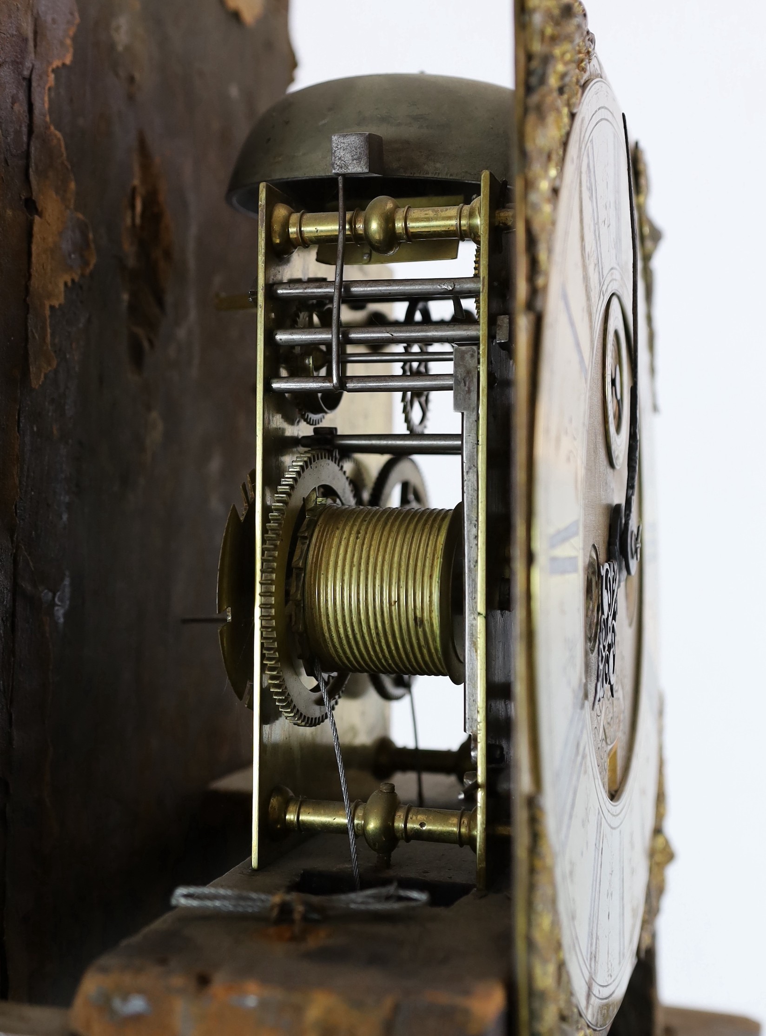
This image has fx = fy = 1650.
The real-world width of the grooved brass barrel near 386,590 is close to 43 mm.
The distance of the steel rod near 338,286 from the toothed gear near 279,581 is about 75 mm.
Measured end to end, the clock dial near 583,579 is approximately 220 mm.
The steel rod near 338,286 is at a depth of 409 mm.
The estimate for the length of the steel rod near 338,286 is 53 mm.
The span of the toothed gear near 279,581 along its longest direction is 67 mm.
